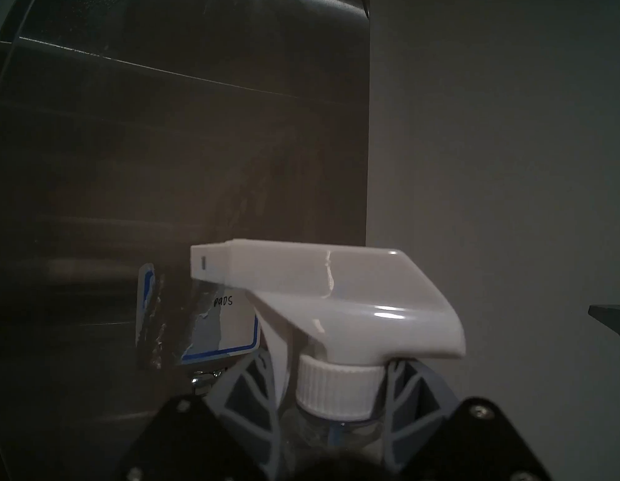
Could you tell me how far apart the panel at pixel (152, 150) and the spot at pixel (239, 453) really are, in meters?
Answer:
0.16 meters
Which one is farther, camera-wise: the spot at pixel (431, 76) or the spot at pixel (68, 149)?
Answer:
the spot at pixel (431, 76)
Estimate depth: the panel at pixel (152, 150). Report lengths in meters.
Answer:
0.16 meters
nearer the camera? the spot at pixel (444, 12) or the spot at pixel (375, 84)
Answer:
the spot at pixel (375, 84)
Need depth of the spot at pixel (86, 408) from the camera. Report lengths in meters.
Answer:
0.13 meters
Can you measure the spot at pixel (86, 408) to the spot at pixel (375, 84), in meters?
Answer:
0.51 meters
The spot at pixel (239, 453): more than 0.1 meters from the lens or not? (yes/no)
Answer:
no
